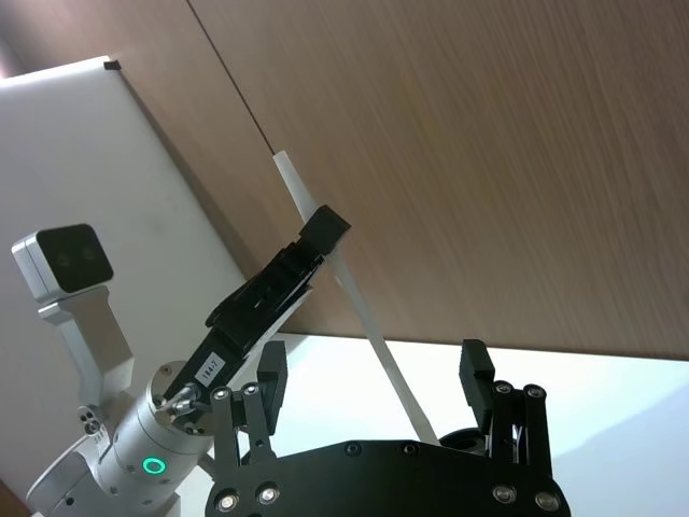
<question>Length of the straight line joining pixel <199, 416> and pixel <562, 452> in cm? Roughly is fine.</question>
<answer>30</answer>
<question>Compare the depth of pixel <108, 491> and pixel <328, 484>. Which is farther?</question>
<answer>pixel <108, 491></answer>
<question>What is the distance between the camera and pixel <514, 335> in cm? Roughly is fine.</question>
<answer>51</answer>
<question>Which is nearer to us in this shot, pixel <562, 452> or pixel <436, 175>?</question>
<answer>pixel <562, 452></answer>
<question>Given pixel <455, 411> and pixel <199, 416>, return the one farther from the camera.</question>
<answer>pixel <455, 411></answer>
